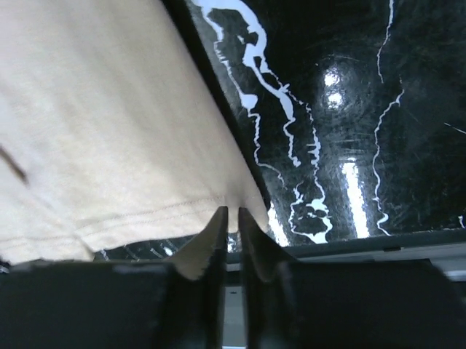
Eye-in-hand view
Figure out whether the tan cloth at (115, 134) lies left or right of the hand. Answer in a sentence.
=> Relative to the end effector, the tan cloth at (115, 134) falls on the left.
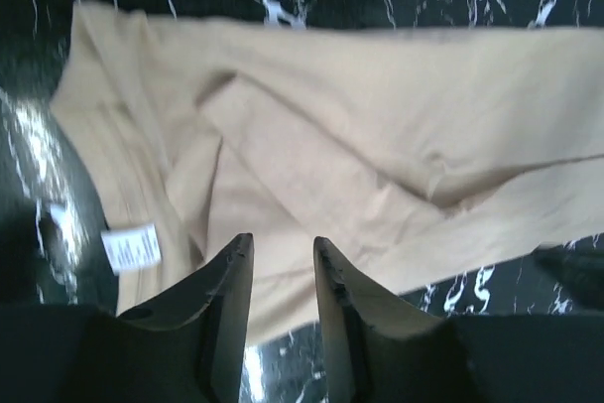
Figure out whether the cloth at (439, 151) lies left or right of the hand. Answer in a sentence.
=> Relative to the end effector, the cloth at (439, 151) falls on the right.
